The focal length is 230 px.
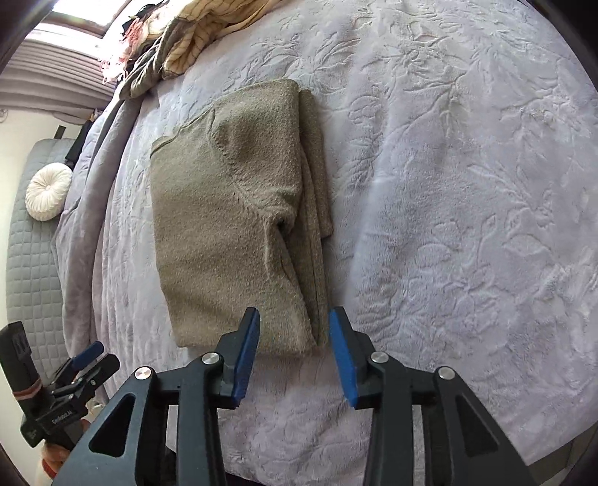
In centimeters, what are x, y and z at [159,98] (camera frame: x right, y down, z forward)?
(-30.6, -32.9, 37.2)

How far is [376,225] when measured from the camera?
0.153 metres

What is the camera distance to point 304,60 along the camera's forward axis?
0.632ft

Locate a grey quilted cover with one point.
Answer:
[32, 270]

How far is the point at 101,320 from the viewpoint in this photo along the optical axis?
0.432 meters

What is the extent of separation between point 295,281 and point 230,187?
0.092 meters

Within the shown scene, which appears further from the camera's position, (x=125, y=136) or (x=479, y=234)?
(x=125, y=136)

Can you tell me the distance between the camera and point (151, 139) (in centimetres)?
34.5

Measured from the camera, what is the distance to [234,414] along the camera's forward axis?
7.39 inches

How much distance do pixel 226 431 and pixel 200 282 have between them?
18.1cm

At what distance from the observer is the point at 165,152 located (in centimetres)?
24.2

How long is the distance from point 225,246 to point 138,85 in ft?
1.751

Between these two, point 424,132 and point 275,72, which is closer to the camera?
point 424,132

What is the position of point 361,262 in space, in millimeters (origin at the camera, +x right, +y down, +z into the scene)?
(43, 13, 156)

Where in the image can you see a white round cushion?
(49, 191)

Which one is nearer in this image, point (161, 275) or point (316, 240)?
point (316, 240)

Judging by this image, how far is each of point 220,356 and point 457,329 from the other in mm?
135

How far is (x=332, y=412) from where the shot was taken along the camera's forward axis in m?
0.143

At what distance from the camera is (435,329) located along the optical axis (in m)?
0.120
